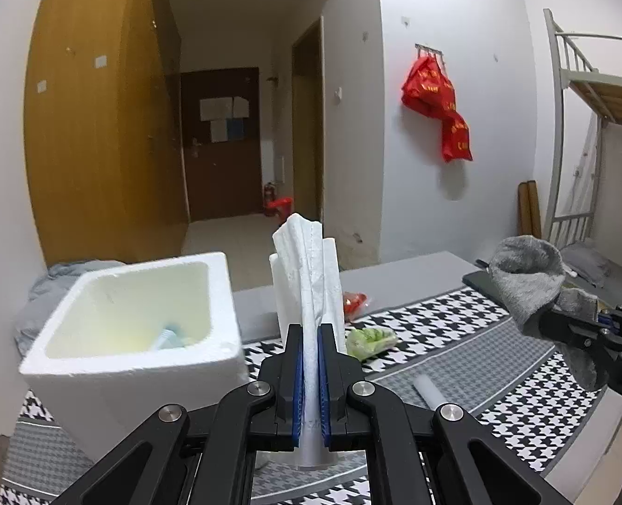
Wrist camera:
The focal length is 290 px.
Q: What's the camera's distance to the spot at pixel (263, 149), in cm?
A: Around 367.2 centimetres.
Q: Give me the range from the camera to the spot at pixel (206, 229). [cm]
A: About 338.2 centimetres.
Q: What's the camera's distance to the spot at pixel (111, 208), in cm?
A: Roughly 111.8 centimetres.
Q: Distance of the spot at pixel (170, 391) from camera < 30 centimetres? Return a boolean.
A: True
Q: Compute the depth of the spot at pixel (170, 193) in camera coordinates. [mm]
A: It's 2402 millimetres away.
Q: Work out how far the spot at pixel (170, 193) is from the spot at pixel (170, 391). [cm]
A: 264.0 centimetres
